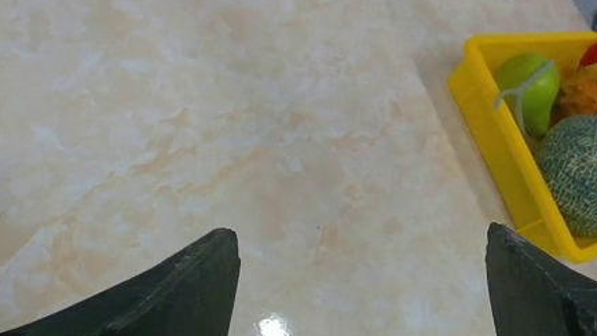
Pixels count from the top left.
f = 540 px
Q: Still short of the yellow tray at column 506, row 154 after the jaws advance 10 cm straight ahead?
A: yes
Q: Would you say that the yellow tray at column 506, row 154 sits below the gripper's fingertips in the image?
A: no
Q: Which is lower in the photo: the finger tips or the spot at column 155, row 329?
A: the spot at column 155, row 329
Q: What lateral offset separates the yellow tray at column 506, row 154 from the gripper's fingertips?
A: 14.6 cm right
